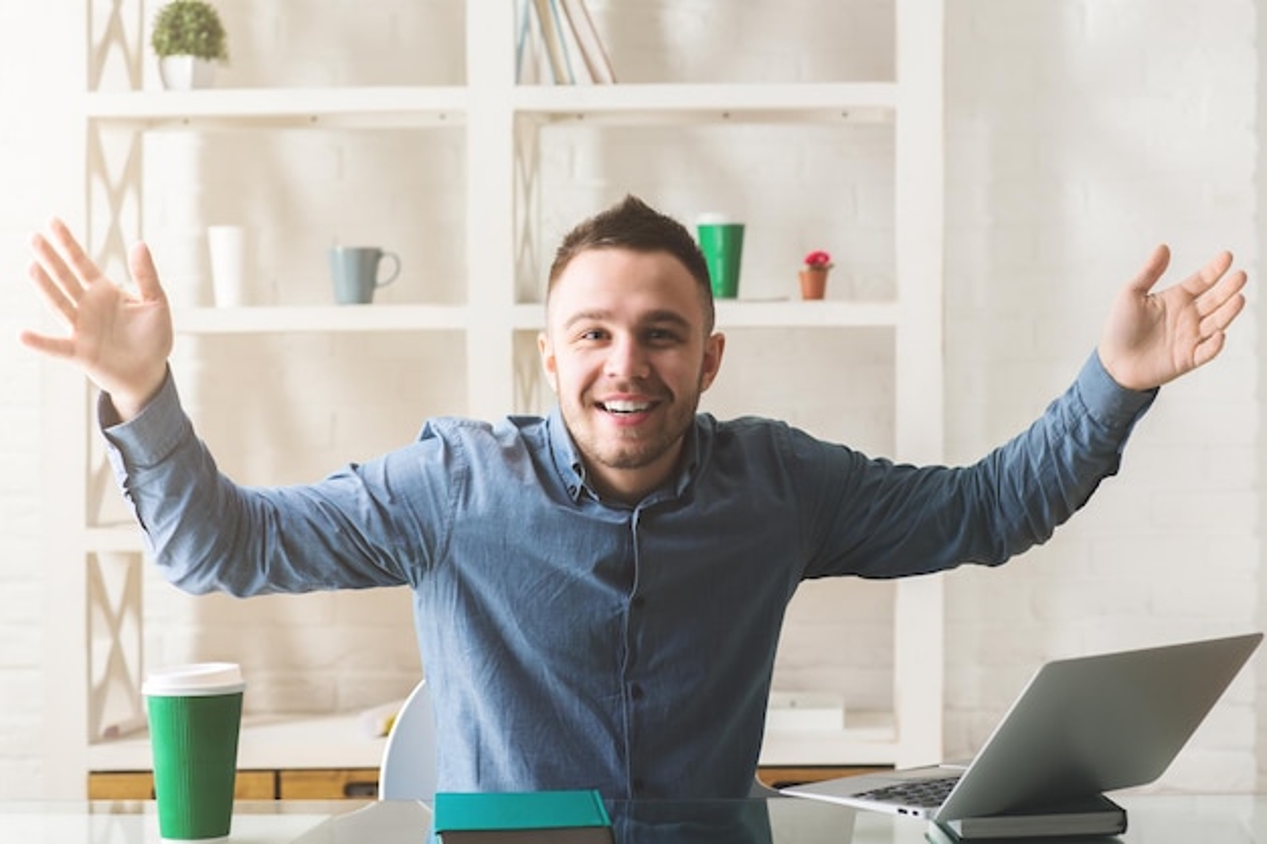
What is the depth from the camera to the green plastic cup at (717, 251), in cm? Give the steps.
Edges: (719, 215), (719, 299)
Real size across the line of sight: about 14.7 cm
Size in pixels = 299 - 215 = 84 px
Focal length: about 1670 px
Distance = focal length * real size / size in pixels = 1670 * 14.7 / 84 = 292.2 cm
